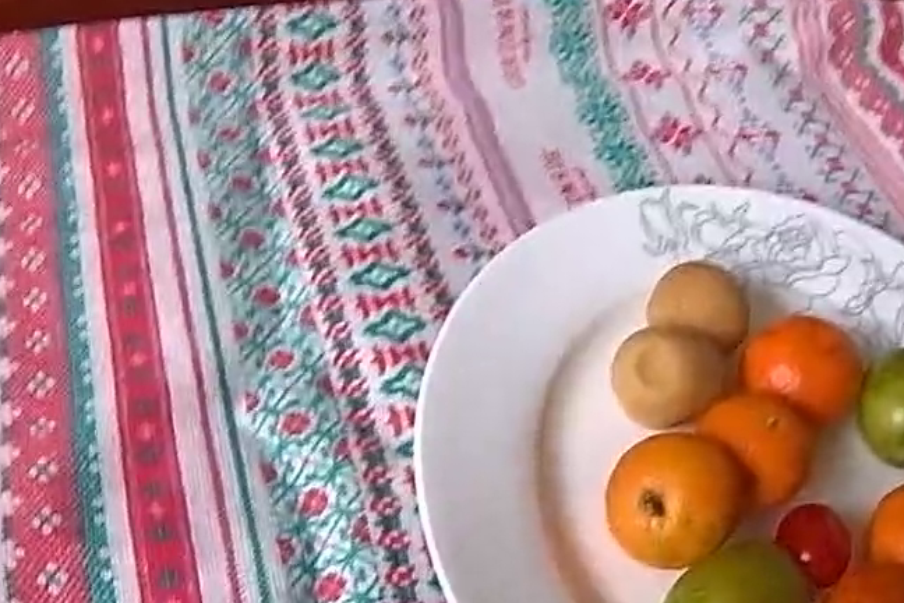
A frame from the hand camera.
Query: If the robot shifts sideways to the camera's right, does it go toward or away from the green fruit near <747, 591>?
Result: Toward.
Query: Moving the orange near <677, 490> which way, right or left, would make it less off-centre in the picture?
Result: Left.
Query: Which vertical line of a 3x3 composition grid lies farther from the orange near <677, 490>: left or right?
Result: Left.
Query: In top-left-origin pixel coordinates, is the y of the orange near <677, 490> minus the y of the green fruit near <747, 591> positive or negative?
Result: Negative.
